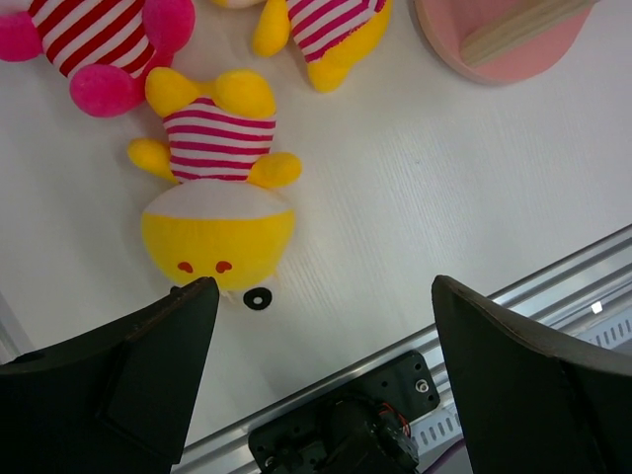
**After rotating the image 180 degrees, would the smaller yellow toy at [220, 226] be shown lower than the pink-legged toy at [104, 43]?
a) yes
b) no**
b) no

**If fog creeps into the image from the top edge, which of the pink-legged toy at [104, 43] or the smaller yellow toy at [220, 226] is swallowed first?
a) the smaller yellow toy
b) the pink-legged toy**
b) the pink-legged toy

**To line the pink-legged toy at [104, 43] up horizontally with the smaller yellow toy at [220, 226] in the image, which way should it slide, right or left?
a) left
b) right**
b) right

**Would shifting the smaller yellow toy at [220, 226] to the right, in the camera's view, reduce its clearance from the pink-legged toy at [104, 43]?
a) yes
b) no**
b) no

